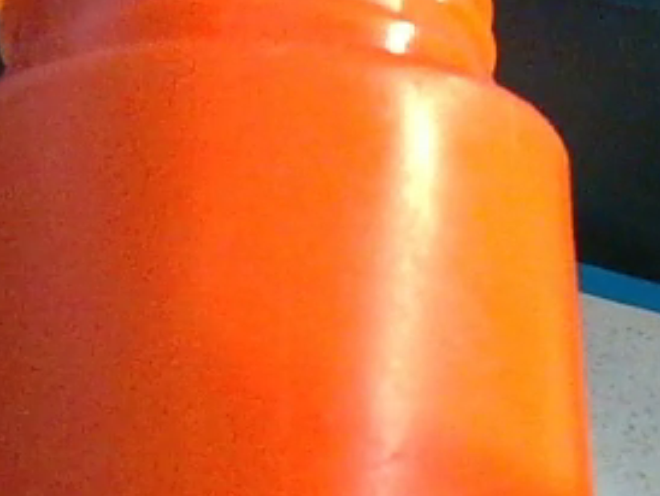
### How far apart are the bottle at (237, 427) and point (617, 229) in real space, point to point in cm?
Best guess: 64.7 centimeters.

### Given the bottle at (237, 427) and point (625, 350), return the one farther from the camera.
Point (625, 350), I'd say.

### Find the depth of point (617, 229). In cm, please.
66.4 centimeters from the camera.

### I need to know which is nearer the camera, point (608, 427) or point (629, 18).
Closer: point (608, 427)

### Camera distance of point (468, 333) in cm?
It's roughly 5.6 centimeters from the lens.

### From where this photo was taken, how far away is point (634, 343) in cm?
Its depth is about 58.0 centimeters.

